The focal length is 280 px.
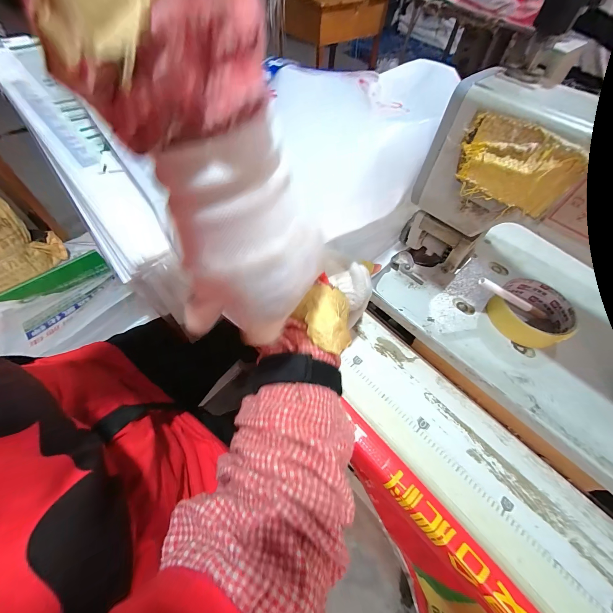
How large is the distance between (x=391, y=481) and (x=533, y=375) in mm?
189

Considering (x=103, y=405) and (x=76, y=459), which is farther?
(x=103, y=405)

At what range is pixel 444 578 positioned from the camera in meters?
0.455

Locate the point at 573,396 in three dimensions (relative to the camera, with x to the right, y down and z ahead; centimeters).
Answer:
(27.6, 9.3, 28.7)

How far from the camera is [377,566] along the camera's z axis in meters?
0.850

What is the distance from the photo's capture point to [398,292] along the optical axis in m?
0.354

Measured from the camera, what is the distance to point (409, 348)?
369 millimetres

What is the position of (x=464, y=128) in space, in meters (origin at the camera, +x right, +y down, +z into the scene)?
(0.137, -0.154, 0.240)

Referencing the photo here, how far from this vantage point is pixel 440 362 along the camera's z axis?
0.351 m

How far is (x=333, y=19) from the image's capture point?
1.537 meters

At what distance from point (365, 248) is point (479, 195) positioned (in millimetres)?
173

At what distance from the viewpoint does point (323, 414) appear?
188mm

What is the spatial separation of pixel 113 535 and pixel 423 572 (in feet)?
1.945

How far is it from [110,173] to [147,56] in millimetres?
507

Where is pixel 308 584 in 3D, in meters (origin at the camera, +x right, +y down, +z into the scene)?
(0.001, 0.130, 0.130)

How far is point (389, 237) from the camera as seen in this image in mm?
400

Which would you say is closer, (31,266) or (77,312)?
(77,312)

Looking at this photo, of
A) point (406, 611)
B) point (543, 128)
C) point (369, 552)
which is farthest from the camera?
point (369, 552)

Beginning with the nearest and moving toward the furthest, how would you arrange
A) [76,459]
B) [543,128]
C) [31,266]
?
[76,459] → [543,128] → [31,266]

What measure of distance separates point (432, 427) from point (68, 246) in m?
1.488

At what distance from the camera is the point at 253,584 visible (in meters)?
0.123

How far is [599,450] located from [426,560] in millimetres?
401

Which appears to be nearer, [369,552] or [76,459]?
[76,459]
